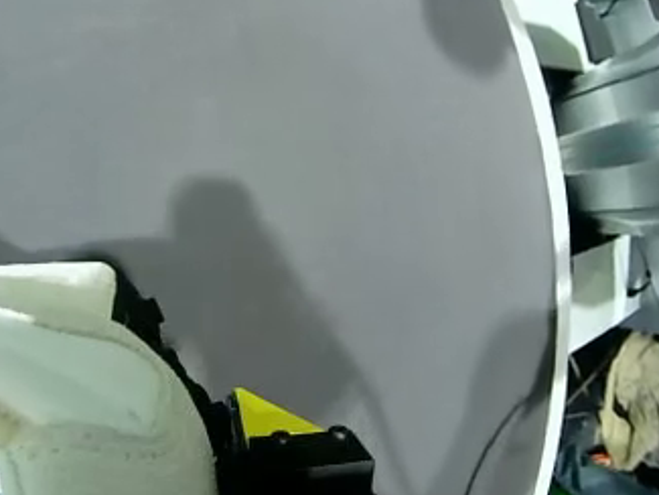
Question: Quick one: depth of pixel (86, 254)?
Answer: ~30.6cm

Question: What's the depth to pixel (520, 214)?
Answer: ~46.7cm

Question: Camera-to-pixel (149, 244) range?
Answer: ~32.4cm

Question: Note to self: check how much farther pixel (455, 11) is from the camera than pixel (9, 108).
Answer: ~16.2cm

Question: Depth to pixel (467, 435), please.
Answer: ~45.3cm

Question: Work out how far pixel (19, 211) is from the camera's viewpoint.
Answer: ~28.3cm

Question: how far is pixel (19, 211) from pixel (520, 214) in real life
Answer: ~51.0cm

